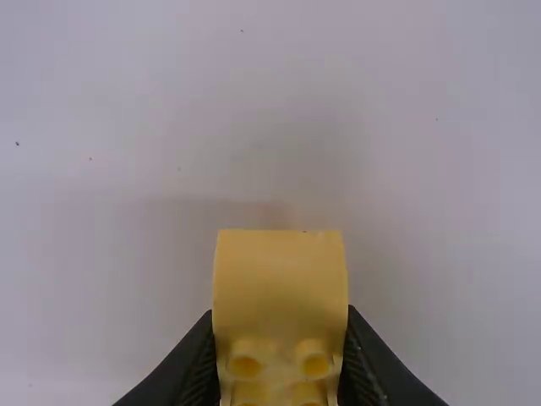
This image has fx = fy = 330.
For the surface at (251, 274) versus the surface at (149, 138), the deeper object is the surface at (149, 138).
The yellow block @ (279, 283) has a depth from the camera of 7.7 centimetres.
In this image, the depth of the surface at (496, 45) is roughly 9.0 centimetres.
